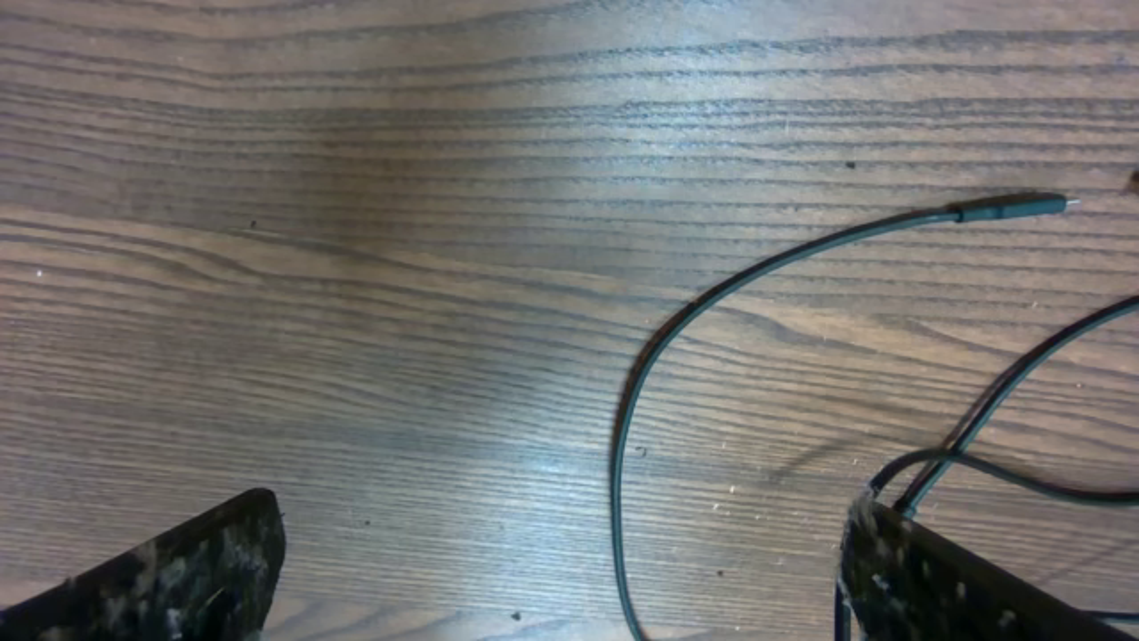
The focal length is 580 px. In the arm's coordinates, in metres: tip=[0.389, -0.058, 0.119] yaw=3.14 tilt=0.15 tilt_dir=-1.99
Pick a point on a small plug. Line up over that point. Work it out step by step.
Small plug: at (1018, 205)
Spot straight below the gripper: (548, 307)
Error right in the image ~ 0.171 m
Error up in the image ~ 0.038 m
Image right, in the arm's axes = (cos(yaw), sin(yaw)) = (cos(3.14), sin(3.14)) = (-1.000, 0.002)
Image up, in the arm's axes = (-sin(yaw), cos(yaw)) = (-0.002, -1.000)
Move = error right * image right + error up * image up = 0.171 * (-1.000, 0.002) + 0.038 * (-0.002, -1.000) = (-0.171, -0.038) m
Goal = tip + move = (0.389, -0.058) + (-0.171, -0.038) = (0.218, -0.096) m
Distance to move = sqrt((-0.171)**2 + (-0.038)**2) = 0.175 m
Lined up already (within 0.02 m)? 0.175 >= 0.02, so no
